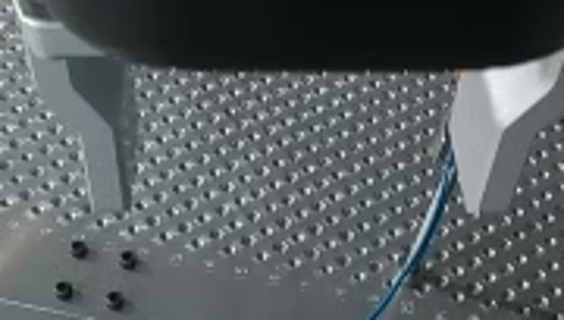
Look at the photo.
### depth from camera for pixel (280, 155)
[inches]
It's roughly 25.2 in from the lens.

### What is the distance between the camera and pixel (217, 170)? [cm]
62.1 cm from the camera.

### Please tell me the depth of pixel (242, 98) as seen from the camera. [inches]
26.5 in, roughly.

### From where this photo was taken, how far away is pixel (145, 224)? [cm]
The depth is 58.1 cm.

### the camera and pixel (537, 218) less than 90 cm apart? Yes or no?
Yes.

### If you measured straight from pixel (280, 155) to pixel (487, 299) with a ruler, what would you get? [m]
Straight line: 0.162 m.

